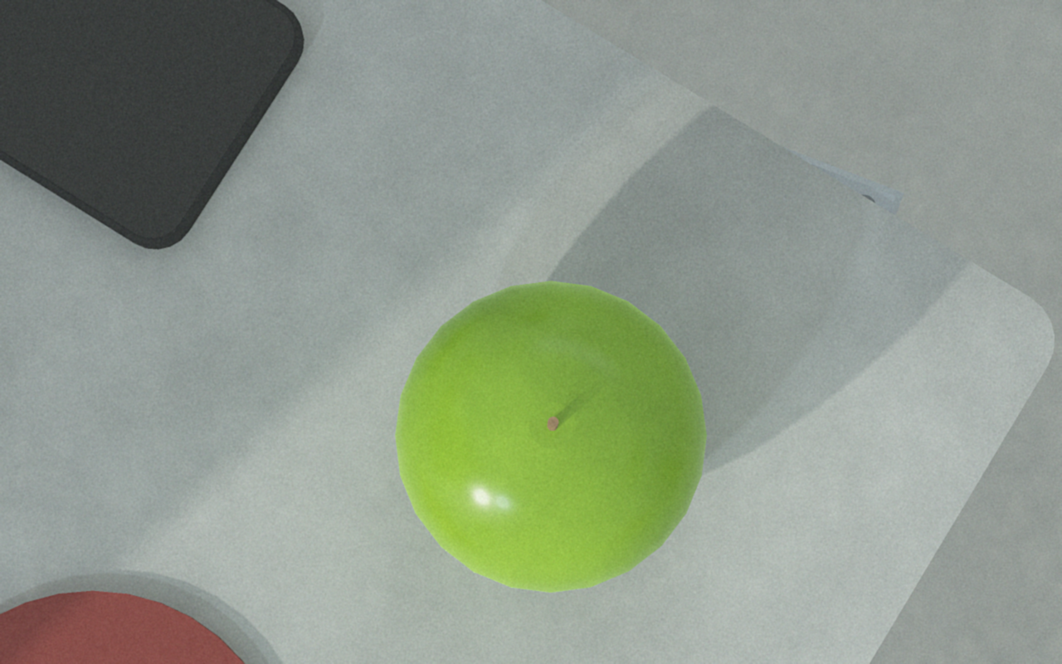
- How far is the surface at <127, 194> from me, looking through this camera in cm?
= 67.6
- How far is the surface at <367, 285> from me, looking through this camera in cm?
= 68.2
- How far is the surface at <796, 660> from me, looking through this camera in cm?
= 67.1
